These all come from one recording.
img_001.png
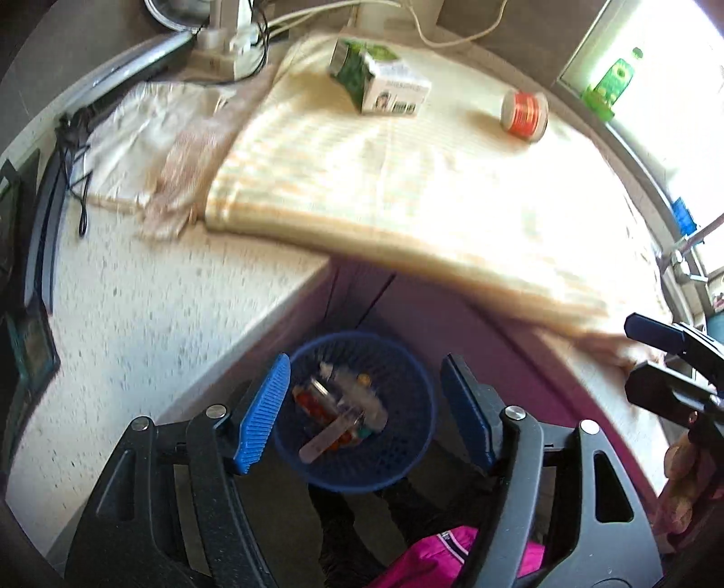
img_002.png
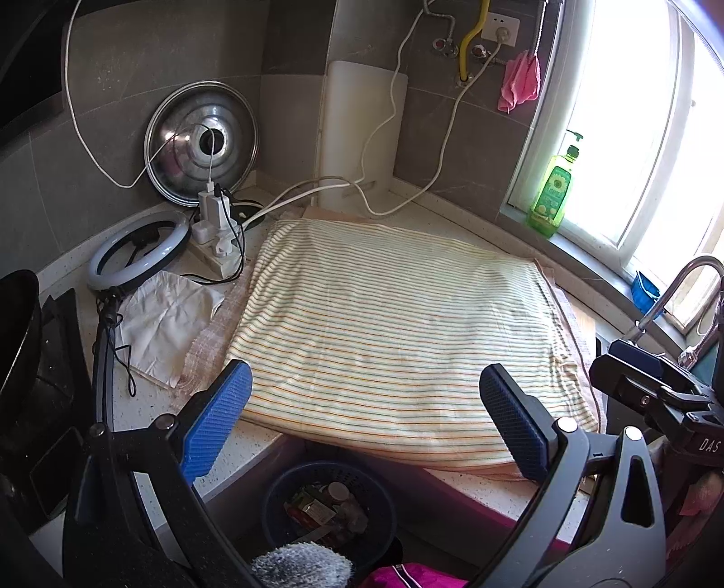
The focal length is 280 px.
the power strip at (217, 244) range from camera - 17.6 inches
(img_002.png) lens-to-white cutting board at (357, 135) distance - 23.2 inches
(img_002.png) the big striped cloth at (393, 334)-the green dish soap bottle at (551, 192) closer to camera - the big striped cloth
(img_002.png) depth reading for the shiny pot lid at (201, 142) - 20.1 inches
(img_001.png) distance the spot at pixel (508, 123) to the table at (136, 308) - 17.6 inches
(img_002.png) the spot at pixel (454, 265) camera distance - 22.1 inches
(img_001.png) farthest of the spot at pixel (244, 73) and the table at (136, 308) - the spot at pixel (244, 73)
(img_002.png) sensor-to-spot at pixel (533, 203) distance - 24.9 inches
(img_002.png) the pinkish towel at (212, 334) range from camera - 14.2 inches
